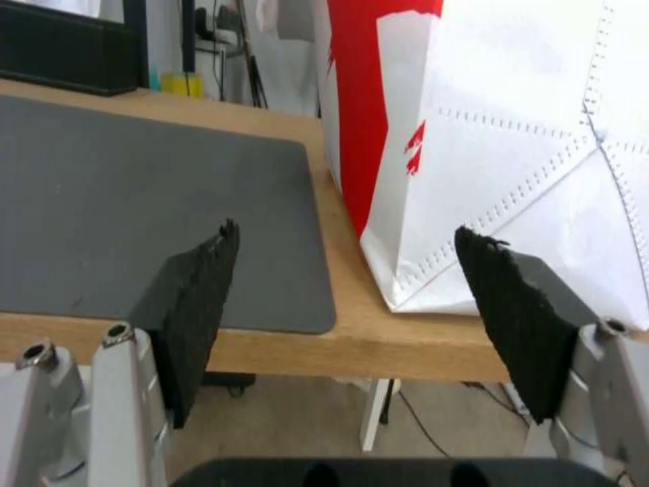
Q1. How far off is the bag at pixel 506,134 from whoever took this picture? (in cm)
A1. 18.2

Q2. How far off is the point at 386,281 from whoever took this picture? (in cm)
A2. 20.6

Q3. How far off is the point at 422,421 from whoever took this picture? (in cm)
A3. 115.7

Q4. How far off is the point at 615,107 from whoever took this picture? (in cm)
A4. 18.1

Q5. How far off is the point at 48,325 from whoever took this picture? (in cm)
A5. 16.3

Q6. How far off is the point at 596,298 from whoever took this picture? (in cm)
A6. 20.3

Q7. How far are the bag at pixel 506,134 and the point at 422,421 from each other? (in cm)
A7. 113.0

